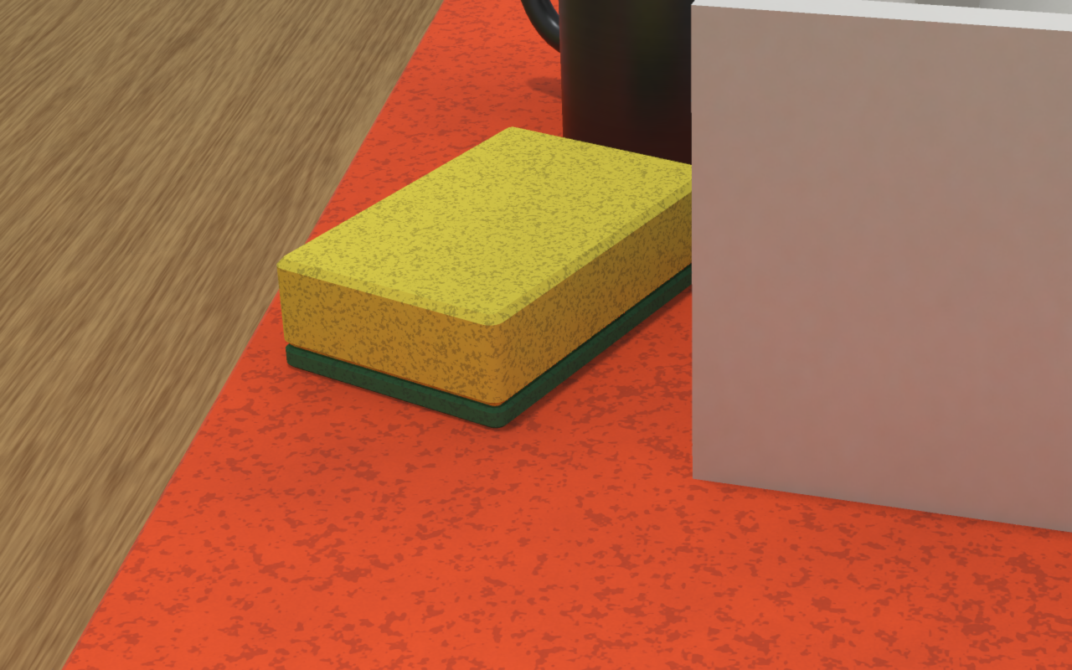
### Is it the sponge at (491, 275) or pixel (1051, 325) that's farther from the camera?
The sponge at (491, 275) is further away.

### What is the depth value of pixel (756, 337)?
Roughly 18.7 inches.

### dist pixel (1051, 325) to the sponge at (491, 275)?
They're about 5.9 inches apart.

### How far from pixel (748, 400) is pixel (548, 343)?
About 2.7 inches apart.

### Pixel (548, 343) farther than pixel (986, 325) by?
by 3.0 inches

### Does pixel (748, 400) fall at a range of less than 40 inches from the camera? Write 1 for yes and 0 for no.
1

### Camera-to-pixel (1044, 90) range?
The depth is 16.8 inches.

